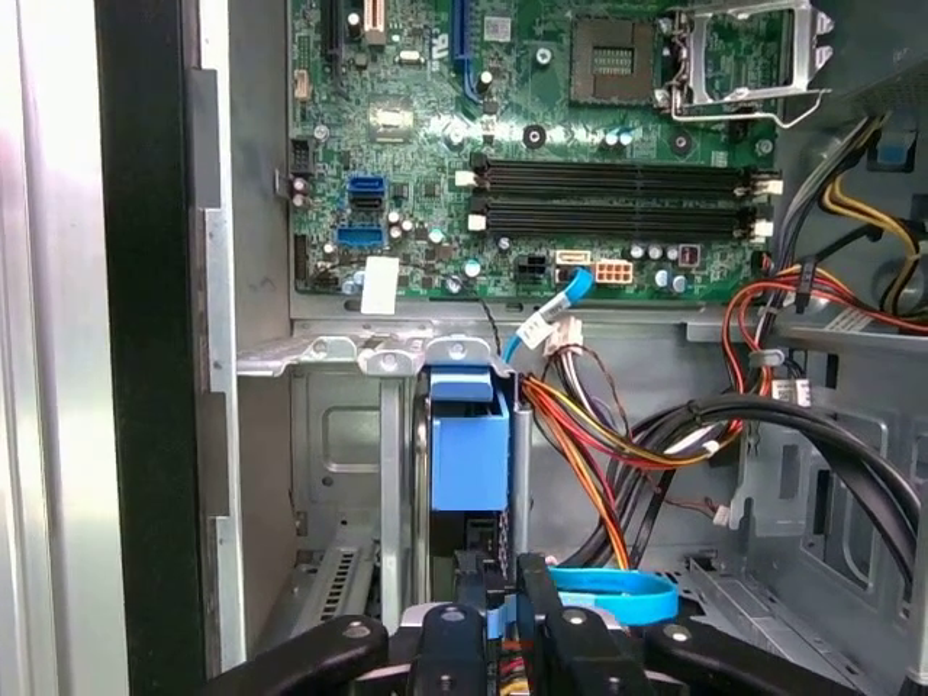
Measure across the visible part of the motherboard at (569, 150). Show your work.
True span: about 24.4 cm
Edge pixels: (290, 150), (773, 150)
Span in pixels = 773 - 290 = 483 px
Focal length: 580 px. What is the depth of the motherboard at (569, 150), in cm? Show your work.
Depth = focal length * true span / span in pixels = 580 * 24.4 / 483 = 29.3 cm
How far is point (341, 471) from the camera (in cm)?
31.4
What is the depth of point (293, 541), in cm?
29.8
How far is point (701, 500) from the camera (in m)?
0.327
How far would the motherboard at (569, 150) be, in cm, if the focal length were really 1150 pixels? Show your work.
Depth = focal length * true span / span in pixels = 1150 * 24.4 / 483 = 58.1 cm
